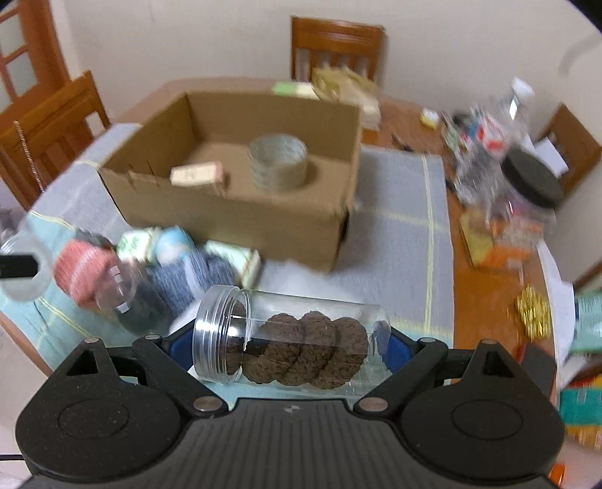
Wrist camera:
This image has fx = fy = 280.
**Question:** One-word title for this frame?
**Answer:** Cookies

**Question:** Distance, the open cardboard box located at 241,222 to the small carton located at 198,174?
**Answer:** 163mm.

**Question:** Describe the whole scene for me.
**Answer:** A black gripper is in front of a clear jar of dark brown cookies, over a wooden table with a grey-blue cloth. Behind the jar are an open cardboard box with a tape roll inside, some yarn and small packets. Wooden chairs stand around the table, and a plastic bottle and a black-lidded jar sit on the right.

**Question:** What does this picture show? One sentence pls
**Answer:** A clear jar of dark cookies at a black gripper, above a cluttered table with an open cardboard box on it.

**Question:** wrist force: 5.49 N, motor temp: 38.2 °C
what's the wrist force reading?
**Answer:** 5.49 N

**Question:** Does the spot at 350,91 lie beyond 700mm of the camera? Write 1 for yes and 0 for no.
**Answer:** 0

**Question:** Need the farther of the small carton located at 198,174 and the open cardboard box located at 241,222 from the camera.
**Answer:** The small carton.

